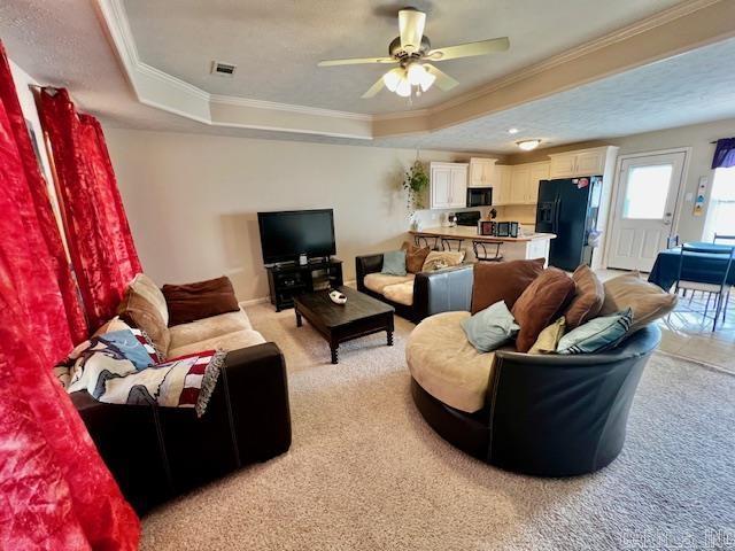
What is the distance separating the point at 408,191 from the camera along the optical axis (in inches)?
222

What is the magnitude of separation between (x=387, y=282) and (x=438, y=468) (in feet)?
7.99

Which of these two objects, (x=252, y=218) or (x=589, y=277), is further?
(x=252, y=218)

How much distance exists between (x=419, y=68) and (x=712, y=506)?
9.59 feet

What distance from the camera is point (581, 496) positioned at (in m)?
1.48

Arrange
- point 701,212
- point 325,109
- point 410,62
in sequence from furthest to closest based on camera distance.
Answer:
point 701,212 > point 325,109 > point 410,62

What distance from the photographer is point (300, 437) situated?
6.31ft

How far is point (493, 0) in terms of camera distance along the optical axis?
6.27 feet

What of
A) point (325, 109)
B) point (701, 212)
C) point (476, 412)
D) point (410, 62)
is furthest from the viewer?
point (701, 212)

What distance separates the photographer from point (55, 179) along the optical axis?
2.29 metres

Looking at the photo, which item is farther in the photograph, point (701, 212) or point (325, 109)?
point (701, 212)

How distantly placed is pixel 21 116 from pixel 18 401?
1.44 m

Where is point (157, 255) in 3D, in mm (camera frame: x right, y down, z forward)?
(-2667, -256, 3814)

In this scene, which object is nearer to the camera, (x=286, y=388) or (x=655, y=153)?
(x=286, y=388)

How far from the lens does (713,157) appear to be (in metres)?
4.48

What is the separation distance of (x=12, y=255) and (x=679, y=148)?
24.7 feet

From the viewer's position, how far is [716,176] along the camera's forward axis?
4.52 m

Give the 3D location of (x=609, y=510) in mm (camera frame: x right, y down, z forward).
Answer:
(1133, 1100, 1404)

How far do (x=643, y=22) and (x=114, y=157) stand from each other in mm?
5090

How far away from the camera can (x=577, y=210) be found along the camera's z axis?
533cm

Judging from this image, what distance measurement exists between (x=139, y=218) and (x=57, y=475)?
3.51 metres

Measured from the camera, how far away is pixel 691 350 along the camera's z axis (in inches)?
108

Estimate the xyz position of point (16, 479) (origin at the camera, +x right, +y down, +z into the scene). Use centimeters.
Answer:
(-96, 56, 82)
